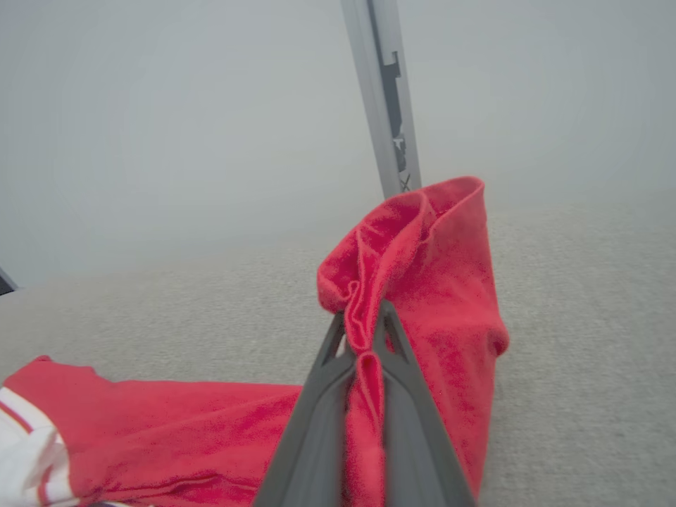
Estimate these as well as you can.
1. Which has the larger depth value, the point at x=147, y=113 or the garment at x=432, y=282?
the point at x=147, y=113
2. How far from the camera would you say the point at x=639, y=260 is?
around 21.8 cm
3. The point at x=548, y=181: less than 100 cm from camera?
yes
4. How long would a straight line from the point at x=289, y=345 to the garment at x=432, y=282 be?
around 13.0 cm
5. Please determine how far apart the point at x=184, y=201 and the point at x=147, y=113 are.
around 16.4 cm
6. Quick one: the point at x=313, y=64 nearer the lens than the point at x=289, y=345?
no
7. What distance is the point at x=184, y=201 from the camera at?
around 72.6 cm
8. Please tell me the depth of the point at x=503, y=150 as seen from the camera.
around 57.4 cm
